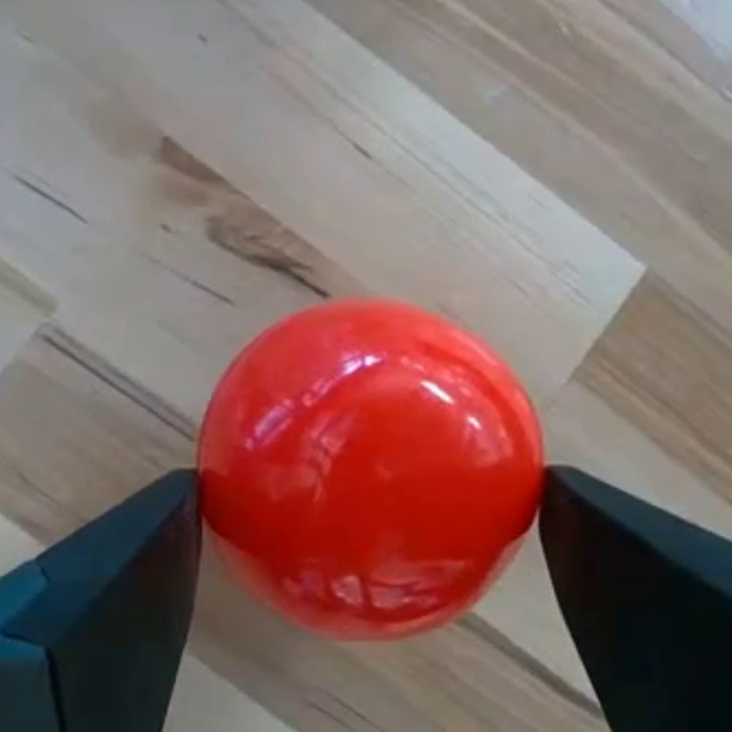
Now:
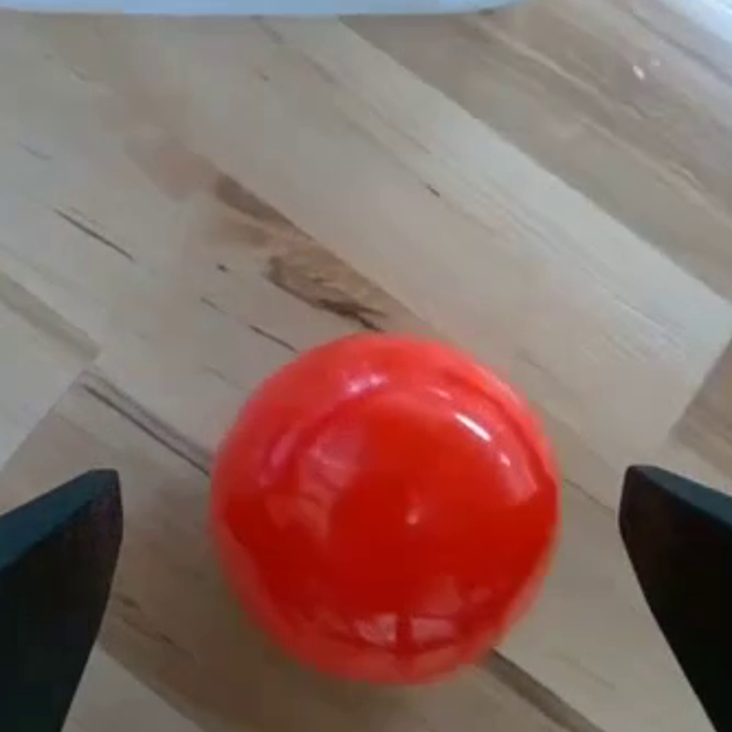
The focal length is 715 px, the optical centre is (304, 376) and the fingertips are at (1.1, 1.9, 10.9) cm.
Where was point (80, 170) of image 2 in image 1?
[31, 134]
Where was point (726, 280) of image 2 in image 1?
[632, 235]
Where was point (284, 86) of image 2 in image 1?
[223, 48]
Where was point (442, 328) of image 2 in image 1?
[366, 282]
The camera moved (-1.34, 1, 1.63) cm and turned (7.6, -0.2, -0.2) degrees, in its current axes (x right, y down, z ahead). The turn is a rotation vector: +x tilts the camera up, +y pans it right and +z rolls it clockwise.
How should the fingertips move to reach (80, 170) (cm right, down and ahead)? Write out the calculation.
Same point in image 1: (31, 134)
Lens distortion: small
Corrected for the turn = (31, 134) rotated by (-7.6, 0.2, 0.2) degrees = (44, 235)
Parallax in y = 235 − 170 = 65 px
Pixels from centre = 235 − 376 = -141 px
Depth = (focal length × move down − pixels from centre × move ahead) / parallax = (715 × 1 − (-141) × 1.63) / 65 = (715 − (-229.83)) / 65 = 944.83 / 65 = 14.5 cm
Right of the camera = (x − centre x) × depth / focal length = (80 − 304) × 14.5 / 715 = -4.5 cm
Down from the camera = (y − centre y) × depth / focal length = (170 − 376) × 14.5 / 715 = -4.2 cm
From the fingertips = (right, down, depth) − fingertips = (-4.5, -4.2, 14.5) − (1.1, 1.9, 10.9) = (-5.6, -6.1, 3.6) cm
Would closing now pinch that exact spot? no
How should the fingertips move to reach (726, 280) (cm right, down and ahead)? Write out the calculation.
Same point in image 1: (632, 235)
Lens distortion: small
Corrected for the turn = (632, 235) rotated by (-7.6, 0.2, 0.2) degrees = (630, 333)
Parallax in x = 630 − 726 = -96 px
Pixels from centre = 630 − 304 = 326 px
Depth = (focal length × move right − pixels from centre × move ahead) / parallax = (715 × (-1.34) − 326 × 1.63) / (-96) = (-958.1 − 531.38) / (-96) = -1489.48 / (-96) = 15.5 cm
Right of the camera = (x − centre x) × depth / focal length = (726 − 304) × 15.5 / 715 = 9.1 cm
Down from the camera = (y − centre y) × depth / focal length = (280 − 376) × 15.5 / 715 = -2.1 cm
From the fingertips = (right, down, depth) − fingertips = (9.1, -2.1, 15.5) − (1.1, 1.9, 10.9) = (8.0, -4.0, 4.6) cm
Would closing now pinch that exact spot? no
